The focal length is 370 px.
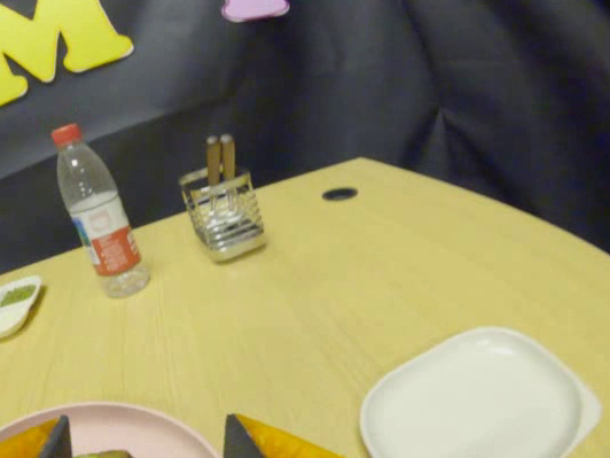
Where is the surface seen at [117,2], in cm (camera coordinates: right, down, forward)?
(-33.7, -59.9, 60.0)

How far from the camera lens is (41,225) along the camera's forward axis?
2.135ft

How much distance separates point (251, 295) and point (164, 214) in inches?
19.79

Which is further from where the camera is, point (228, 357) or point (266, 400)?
point (228, 357)

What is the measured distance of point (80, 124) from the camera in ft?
2.111

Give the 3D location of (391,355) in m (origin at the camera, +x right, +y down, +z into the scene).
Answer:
(0.075, 0.106, 0.269)

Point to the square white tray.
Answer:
[479, 411]

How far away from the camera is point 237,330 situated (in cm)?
32.3

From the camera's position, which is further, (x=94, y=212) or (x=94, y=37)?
(x=94, y=37)

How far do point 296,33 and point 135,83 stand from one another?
42.2 centimetres

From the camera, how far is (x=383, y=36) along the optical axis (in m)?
0.848

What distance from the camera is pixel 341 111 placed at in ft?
2.979

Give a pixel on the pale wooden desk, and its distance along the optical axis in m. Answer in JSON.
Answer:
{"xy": [260, 320], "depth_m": 0.332}

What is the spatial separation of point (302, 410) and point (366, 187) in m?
0.441

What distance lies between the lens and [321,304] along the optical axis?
13.52 inches

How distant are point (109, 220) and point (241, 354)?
0.226 meters

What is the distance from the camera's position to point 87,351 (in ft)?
1.004

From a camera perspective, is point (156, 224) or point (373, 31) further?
point (373, 31)

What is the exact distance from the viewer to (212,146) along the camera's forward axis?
359 millimetres
